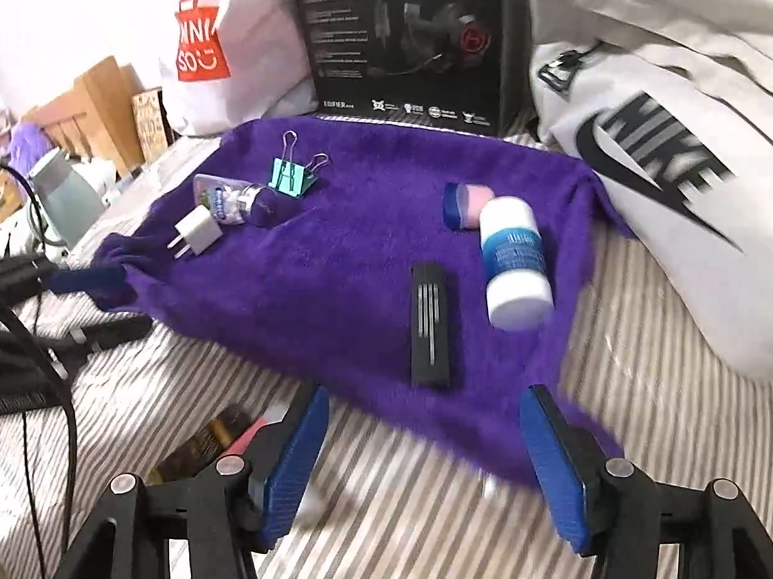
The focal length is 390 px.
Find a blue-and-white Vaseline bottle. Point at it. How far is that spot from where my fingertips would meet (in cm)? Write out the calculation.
Where the fingertips would meet: pixel (428, 397), depth ~ 12.9 cm
Blue-and-white Vaseline bottle: pixel (519, 293), depth ~ 18.9 cm
Forward = object depth - fingertip depth = 18.9 - 12.9 = 6.0 cm
Right of the fingertips ~ 4.6 cm
Down from the fingertips ~ -3.5 cm
Total distance = sqrt(forward**2 + right**2 + down**2) = sqrt(6.0**2 + 4.6**2 + (-3.5)**2) = 8.3 cm
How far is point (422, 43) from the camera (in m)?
0.29
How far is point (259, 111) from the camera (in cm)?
37.6
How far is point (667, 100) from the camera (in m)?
0.18
